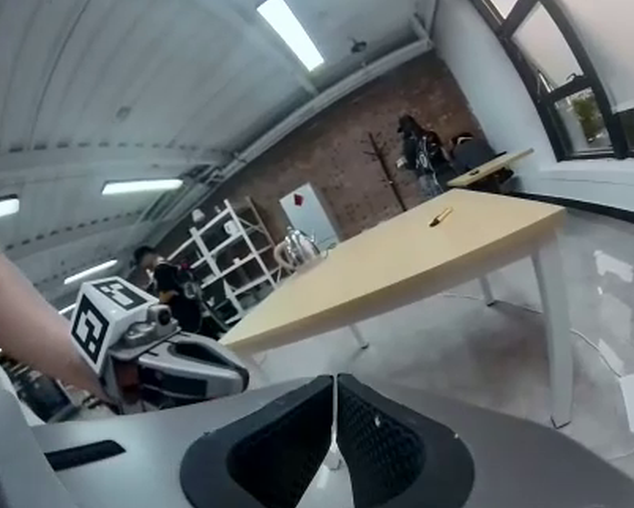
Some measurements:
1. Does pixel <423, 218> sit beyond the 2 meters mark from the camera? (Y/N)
N
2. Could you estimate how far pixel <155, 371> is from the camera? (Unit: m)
Roughly 0.181 meters.
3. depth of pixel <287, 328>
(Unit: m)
Its depth is about 0.579 meters.
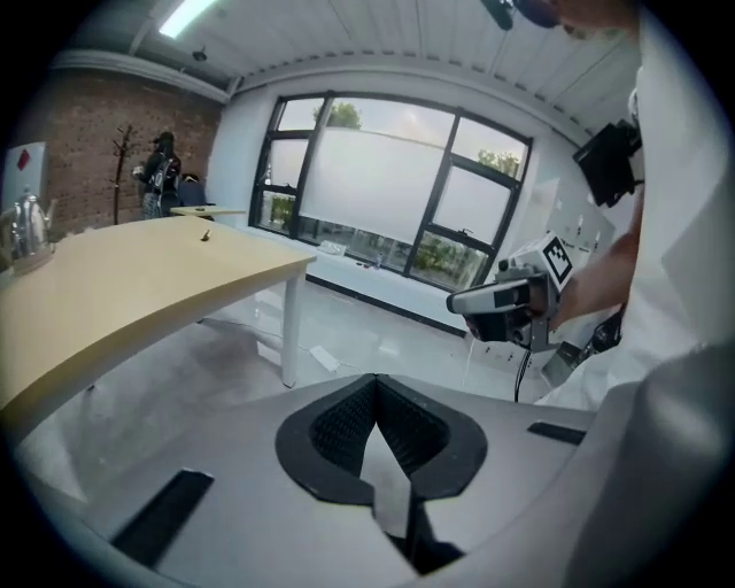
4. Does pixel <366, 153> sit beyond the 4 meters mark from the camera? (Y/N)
N
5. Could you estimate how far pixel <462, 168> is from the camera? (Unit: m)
Roughly 1.512 meters.
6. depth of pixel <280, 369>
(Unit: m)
Its depth is about 0.903 meters.
